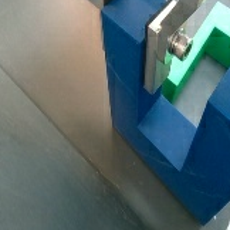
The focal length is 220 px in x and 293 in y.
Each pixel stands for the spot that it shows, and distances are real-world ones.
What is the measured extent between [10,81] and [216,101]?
0.192 meters

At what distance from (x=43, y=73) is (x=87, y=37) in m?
0.058

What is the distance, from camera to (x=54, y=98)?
0.223 m

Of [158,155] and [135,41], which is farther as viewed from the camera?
[158,155]

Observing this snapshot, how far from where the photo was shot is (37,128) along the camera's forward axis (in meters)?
0.186

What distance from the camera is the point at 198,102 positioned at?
218mm

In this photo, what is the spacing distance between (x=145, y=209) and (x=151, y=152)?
0.126ft

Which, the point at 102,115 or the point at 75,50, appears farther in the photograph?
the point at 75,50

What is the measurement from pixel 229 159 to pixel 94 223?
0.088m

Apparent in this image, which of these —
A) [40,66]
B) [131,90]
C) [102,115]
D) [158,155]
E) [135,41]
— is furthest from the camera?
[40,66]

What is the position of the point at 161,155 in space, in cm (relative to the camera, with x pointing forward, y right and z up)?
(15.9, 3.3, -2.2)

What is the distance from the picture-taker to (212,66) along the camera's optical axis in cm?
23.4

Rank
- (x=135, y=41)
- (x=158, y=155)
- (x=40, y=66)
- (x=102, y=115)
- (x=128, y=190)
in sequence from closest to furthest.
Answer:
(x=135, y=41), (x=158, y=155), (x=128, y=190), (x=102, y=115), (x=40, y=66)

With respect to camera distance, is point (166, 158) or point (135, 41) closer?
point (135, 41)

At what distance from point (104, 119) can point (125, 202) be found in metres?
0.061

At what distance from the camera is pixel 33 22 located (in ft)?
0.864

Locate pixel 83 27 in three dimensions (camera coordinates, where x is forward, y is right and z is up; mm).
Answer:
(259, -37, 77)

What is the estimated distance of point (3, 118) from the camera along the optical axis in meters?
0.174

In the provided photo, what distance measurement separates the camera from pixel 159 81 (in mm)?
133

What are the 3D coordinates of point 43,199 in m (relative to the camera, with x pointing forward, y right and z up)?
(0.140, -0.044, -0.039)

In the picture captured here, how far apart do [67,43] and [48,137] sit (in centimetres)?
9.9

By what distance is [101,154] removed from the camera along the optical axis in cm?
20.0

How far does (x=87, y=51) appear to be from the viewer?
245 millimetres
